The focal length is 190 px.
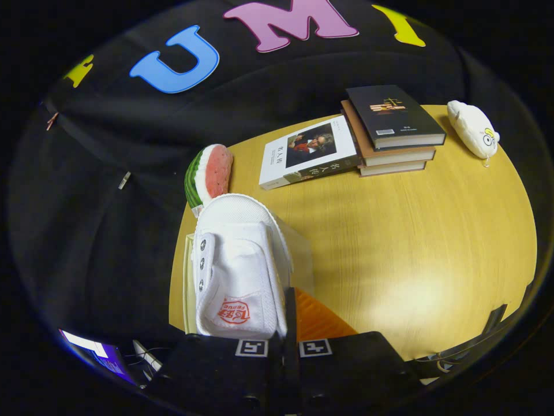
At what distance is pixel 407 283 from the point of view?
26.7cm

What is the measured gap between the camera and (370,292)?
0.297 metres

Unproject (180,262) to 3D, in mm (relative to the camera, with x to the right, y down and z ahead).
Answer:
(-348, 217, 590)

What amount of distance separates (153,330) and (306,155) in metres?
1.152

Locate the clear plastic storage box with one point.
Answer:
[301, 255]

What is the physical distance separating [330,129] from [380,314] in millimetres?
499

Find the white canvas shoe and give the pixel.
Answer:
(240,265)

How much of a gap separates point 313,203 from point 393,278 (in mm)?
265

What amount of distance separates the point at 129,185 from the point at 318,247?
1.034m

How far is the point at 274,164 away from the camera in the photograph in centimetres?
50.0

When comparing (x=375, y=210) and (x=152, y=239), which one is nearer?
(x=375, y=210)

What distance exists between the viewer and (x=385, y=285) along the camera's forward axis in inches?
11.37

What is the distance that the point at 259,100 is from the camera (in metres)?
0.593

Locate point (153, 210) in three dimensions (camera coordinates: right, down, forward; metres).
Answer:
(-0.694, 0.009, 0.905)

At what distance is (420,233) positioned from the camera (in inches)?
11.59

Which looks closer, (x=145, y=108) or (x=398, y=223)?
(x=398, y=223)

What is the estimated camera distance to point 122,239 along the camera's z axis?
71.4 cm

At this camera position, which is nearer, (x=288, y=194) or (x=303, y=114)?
(x=288, y=194)

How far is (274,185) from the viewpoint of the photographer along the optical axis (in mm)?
497
